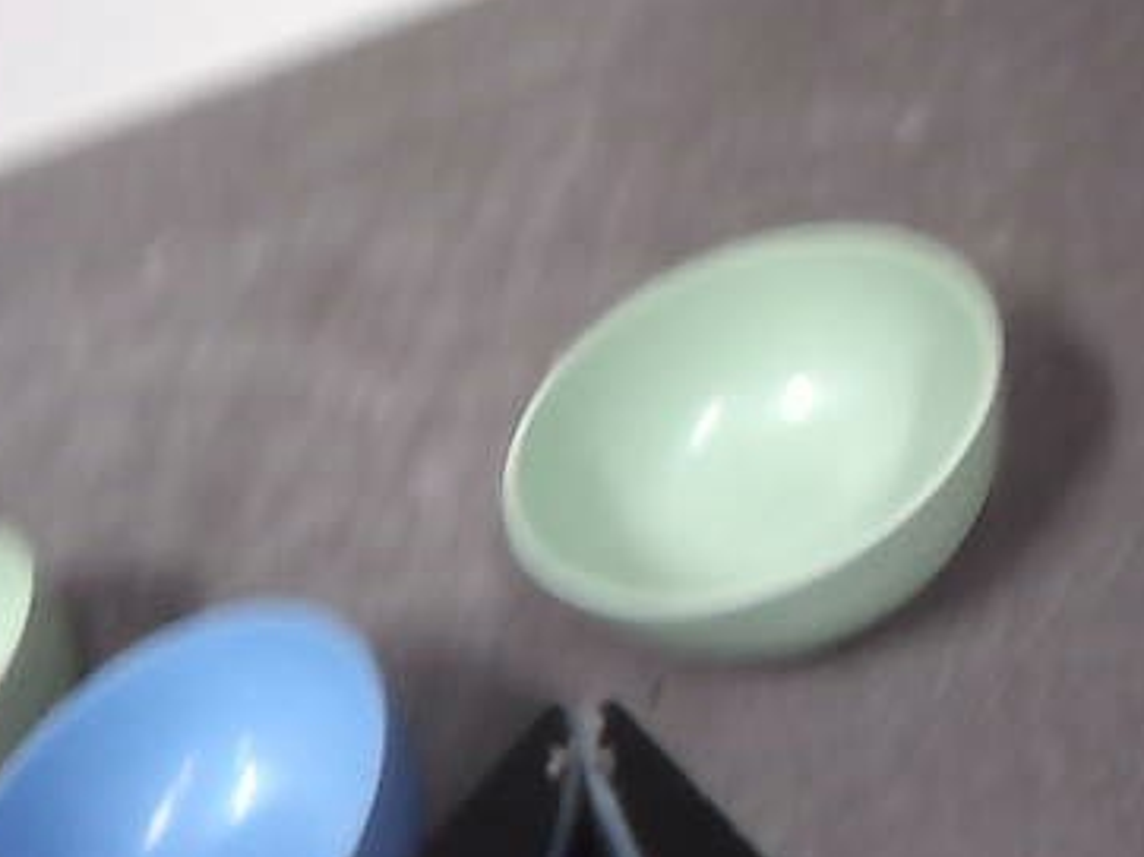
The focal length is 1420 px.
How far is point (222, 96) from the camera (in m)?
0.882
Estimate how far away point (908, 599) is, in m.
0.376
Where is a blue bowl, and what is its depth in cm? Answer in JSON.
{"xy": [213, 801], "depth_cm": 42.7}
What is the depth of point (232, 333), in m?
0.651
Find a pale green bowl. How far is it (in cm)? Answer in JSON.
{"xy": [753, 456], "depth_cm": 41.3}
